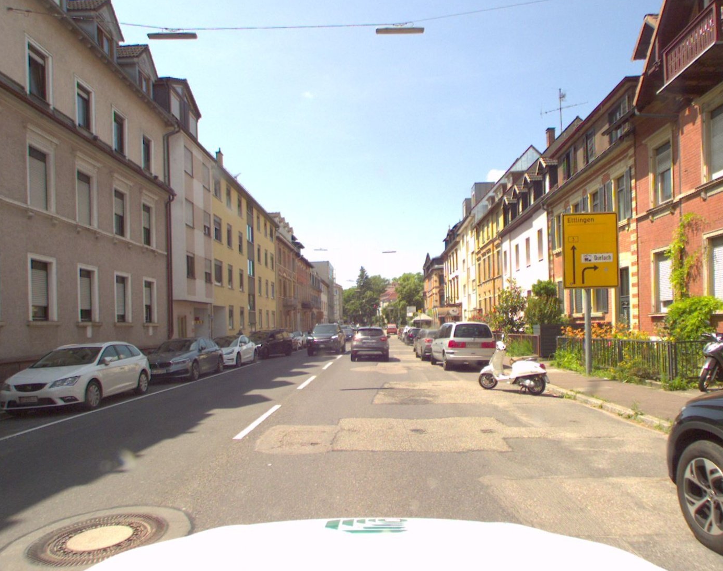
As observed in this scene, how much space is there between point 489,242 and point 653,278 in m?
25.2

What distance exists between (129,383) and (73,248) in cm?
695

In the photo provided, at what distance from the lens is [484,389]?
482 inches

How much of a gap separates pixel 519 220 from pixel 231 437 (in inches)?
1082

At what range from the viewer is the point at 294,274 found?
203ft

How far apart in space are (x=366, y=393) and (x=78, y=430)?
19.5 feet

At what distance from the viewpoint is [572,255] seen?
45.7 feet

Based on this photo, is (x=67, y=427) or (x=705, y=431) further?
(x=67, y=427)

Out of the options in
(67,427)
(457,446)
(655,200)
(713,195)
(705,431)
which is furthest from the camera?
(655,200)

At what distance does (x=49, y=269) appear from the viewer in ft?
51.5

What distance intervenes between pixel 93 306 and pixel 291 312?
41.4 meters

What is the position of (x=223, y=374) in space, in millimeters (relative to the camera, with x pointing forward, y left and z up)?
(19219, 5338, -3408)

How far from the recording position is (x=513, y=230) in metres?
33.9

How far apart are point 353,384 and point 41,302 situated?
32.5ft

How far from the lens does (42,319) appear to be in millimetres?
15524

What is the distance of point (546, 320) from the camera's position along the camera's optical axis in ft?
67.7

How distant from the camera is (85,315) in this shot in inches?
704

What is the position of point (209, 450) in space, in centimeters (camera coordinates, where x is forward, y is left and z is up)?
(627, 194, -207)

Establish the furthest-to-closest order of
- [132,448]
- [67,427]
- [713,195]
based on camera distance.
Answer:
[713,195]
[67,427]
[132,448]

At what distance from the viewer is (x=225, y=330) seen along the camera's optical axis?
3347 cm

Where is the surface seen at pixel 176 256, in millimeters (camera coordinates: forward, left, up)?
(24973, 9083, 1331)

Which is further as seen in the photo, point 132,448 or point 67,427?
point 67,427

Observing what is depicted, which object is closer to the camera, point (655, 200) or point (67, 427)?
point (67, 427)
